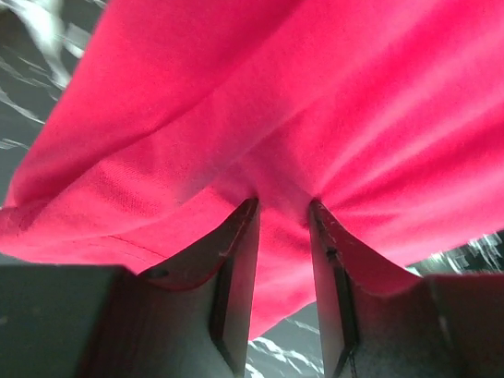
What lateral correction lines the TCP up with the cloth at (392,79)?
Right by 3.3 cm
how far ahead along the gripper direction is the cloth at (392,79)
0.7 cm
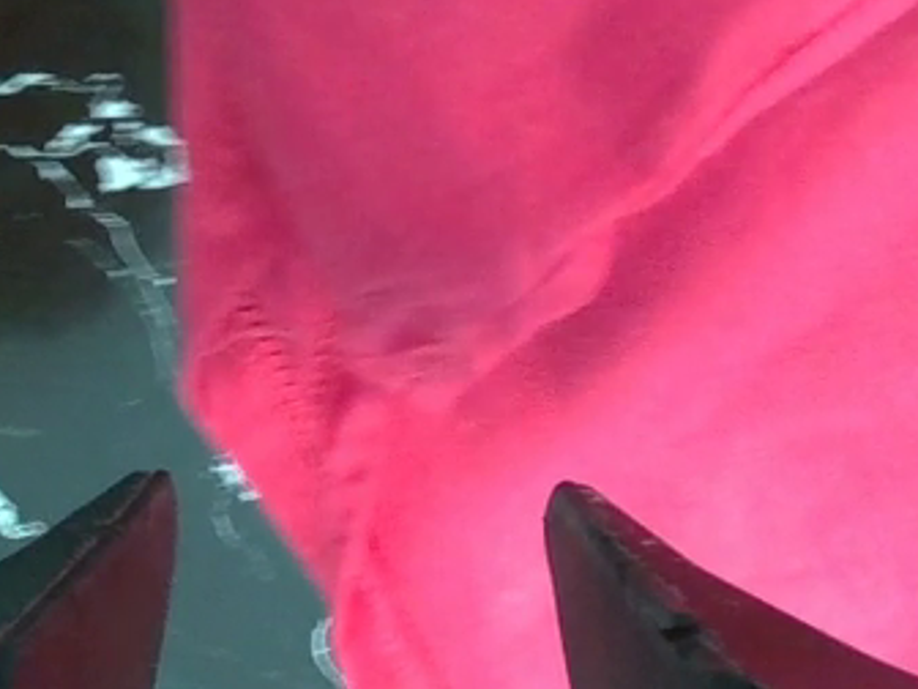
What lateral correction lines the TCP up with the cloth at (711,107)?
Right by 4.5 cm
how far ahead along the gripper direction is the cloth at (711,107)
3.3 cm
